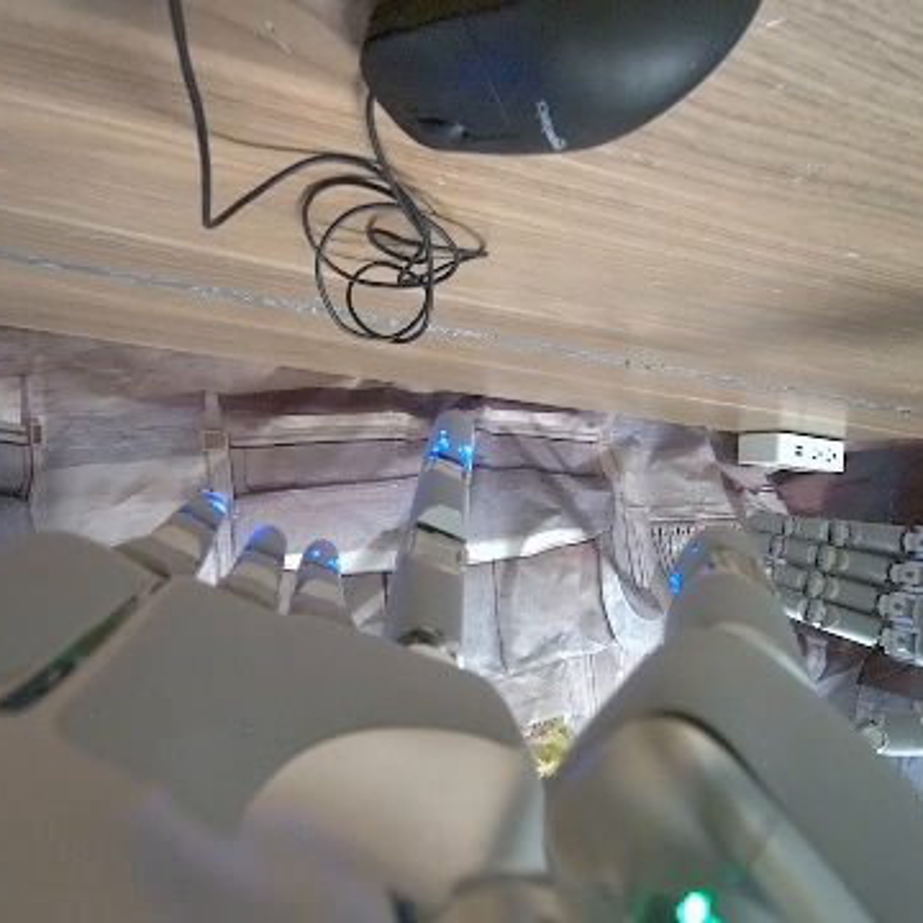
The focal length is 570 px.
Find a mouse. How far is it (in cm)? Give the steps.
Position in the image: (498, 75)
Edges: (365, 76), (703, 76)
Size in pixels = 703 - 365 = 338 px
Physical size ≈ 8.8 cm
Depth = focal length * physical size / size in pixels = 570 * 8.8 / 338 = 14.8 cm
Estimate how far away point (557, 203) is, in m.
0.264
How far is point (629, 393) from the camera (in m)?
0.692
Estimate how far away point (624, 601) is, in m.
0.825
